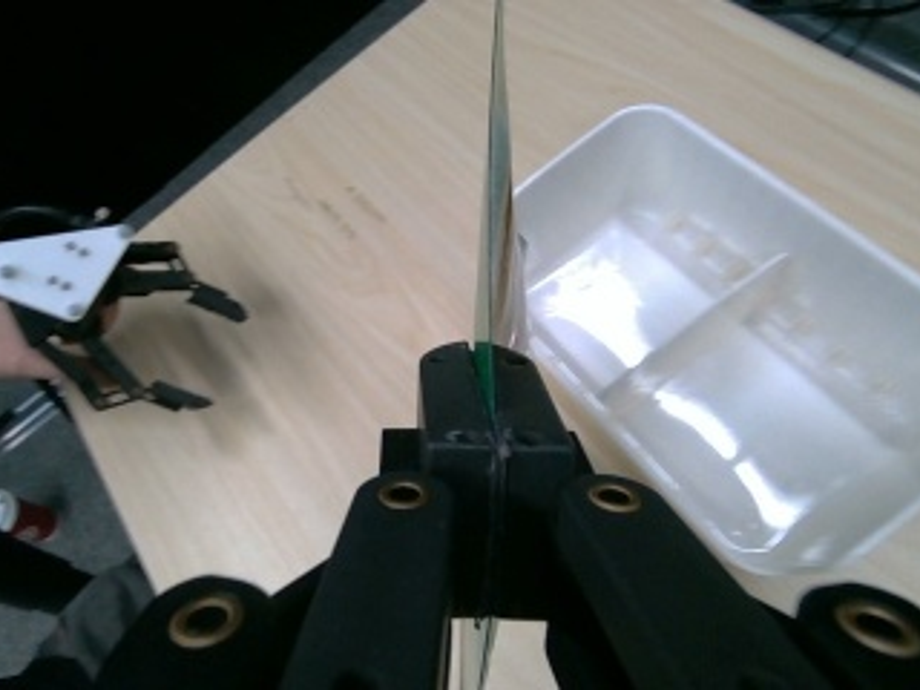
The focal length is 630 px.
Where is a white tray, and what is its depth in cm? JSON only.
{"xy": [786, 375], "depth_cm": 36.2}
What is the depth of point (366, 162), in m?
0.516
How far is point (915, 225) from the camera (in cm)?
37.8
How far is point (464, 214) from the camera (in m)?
0.470
